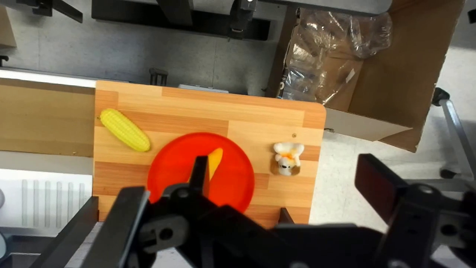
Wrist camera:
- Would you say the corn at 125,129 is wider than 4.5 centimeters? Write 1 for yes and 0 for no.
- 0
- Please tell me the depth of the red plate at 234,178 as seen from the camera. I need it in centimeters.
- 47.9 centimeters
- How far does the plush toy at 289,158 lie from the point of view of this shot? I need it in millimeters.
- 448 millimeters
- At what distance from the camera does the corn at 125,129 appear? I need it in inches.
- 16.8 inches
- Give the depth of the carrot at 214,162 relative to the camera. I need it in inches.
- 17.7 inches
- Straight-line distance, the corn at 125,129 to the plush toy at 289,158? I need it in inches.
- 10.4 inches
